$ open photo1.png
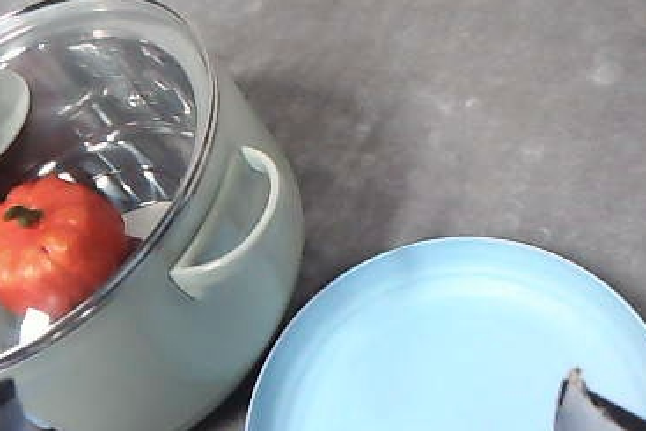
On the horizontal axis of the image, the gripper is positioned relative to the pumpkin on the right.
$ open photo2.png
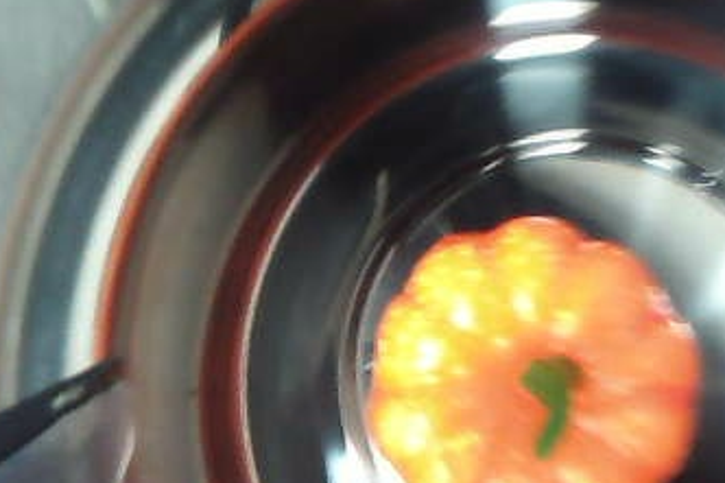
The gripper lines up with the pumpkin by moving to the right.
